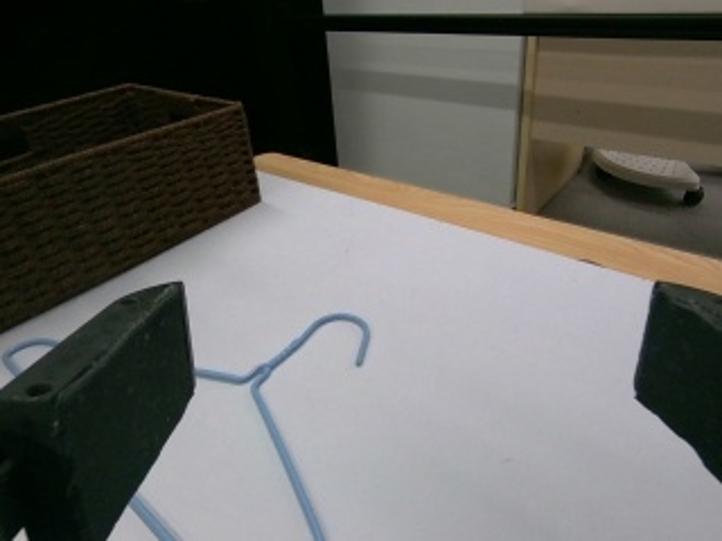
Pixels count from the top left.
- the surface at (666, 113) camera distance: 1.205 meters
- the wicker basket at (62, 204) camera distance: 0.425 meters
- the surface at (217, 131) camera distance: 0.521 meters
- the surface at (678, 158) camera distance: 1.235 meters
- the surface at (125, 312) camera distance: 0.081 meters
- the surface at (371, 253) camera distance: 0.471 meters
